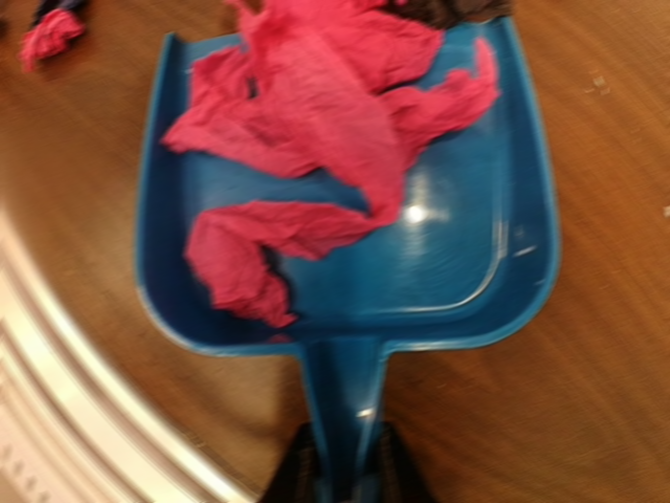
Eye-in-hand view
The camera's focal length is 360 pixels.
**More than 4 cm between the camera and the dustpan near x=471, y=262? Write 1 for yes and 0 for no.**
1

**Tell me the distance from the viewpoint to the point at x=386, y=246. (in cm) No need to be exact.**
That's 10 cm.

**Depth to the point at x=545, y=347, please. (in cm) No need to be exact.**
I'd say 10 cm.

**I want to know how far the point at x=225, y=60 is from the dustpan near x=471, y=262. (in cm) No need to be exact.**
~10 cm

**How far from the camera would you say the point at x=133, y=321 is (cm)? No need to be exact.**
It's roughly 11 cm from the lens.

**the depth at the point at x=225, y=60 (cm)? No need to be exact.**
The camera is 10 cm from the point at x=225, y=60.

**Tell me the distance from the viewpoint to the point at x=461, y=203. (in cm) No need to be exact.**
Its depth is about 10 cm.

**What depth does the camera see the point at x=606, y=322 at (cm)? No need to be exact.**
The depth is 10 cm.

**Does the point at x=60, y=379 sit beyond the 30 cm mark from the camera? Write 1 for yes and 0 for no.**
0

